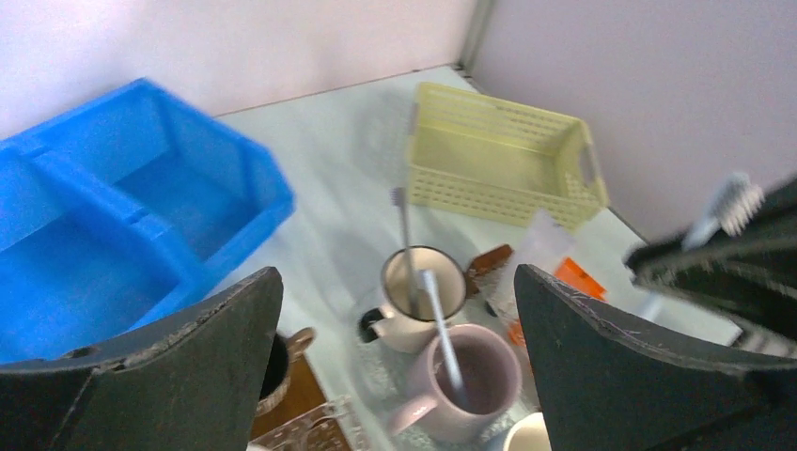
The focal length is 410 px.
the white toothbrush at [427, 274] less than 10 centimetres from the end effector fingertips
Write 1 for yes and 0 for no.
0
